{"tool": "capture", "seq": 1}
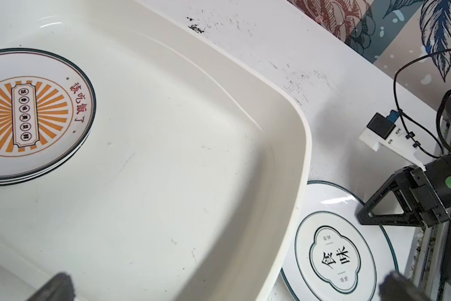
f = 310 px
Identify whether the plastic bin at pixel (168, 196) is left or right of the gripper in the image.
Left

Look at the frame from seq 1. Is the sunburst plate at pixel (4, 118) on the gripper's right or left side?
Left

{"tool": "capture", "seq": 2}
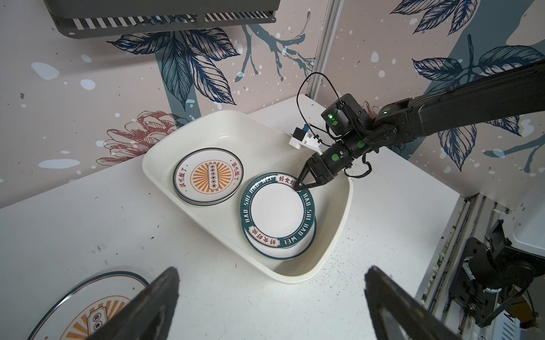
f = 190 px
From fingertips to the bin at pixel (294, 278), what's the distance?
260mm

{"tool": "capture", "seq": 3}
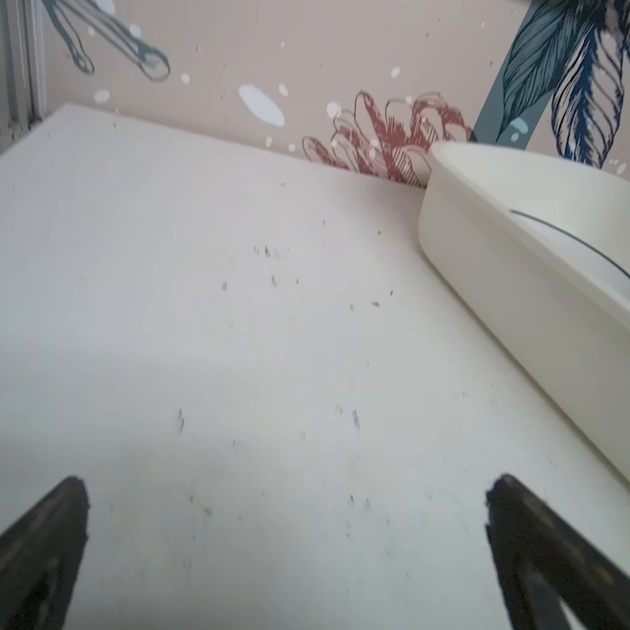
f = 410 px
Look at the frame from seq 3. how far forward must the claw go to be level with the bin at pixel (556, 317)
158mm

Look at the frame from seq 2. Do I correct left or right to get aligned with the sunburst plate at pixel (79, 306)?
Left

